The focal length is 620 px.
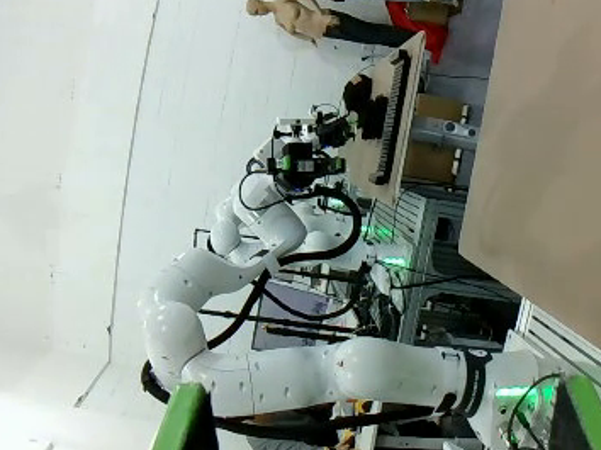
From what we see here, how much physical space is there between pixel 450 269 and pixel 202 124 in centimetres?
353.0

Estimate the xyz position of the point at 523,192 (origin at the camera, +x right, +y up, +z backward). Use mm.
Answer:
(368, 54, -969)

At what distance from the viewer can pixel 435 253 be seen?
2229 mm

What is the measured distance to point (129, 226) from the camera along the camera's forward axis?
537.6 centimetres

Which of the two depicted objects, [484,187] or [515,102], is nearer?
[515,102]

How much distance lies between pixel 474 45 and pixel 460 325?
2.637 meters

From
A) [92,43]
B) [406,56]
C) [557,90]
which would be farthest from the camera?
[92,43]

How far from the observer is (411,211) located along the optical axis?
89.69 inches

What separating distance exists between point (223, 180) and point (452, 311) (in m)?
3.198

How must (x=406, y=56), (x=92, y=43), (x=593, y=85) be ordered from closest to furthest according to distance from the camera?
1. (x=593, y=85)
2. (x=406, y=56)
3. (x=92, y=43)

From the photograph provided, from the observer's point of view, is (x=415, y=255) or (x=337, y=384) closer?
(x=337, y=384)

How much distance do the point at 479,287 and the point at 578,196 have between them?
1.508m

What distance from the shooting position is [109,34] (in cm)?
516.6

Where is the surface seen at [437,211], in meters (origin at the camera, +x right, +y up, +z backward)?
(0.481, 0.048, -2.129)

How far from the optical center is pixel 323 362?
40.91 inches

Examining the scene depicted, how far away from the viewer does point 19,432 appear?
4011 mm

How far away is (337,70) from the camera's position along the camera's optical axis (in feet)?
17.707

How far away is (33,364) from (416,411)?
4913mm

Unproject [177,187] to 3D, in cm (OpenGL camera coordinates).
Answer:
(-109.3, 32.7, -536.7)

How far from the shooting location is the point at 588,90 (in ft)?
2.581

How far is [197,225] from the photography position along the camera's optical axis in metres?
5.420

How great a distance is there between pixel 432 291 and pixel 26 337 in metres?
4.569

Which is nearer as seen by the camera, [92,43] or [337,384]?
[337,384]
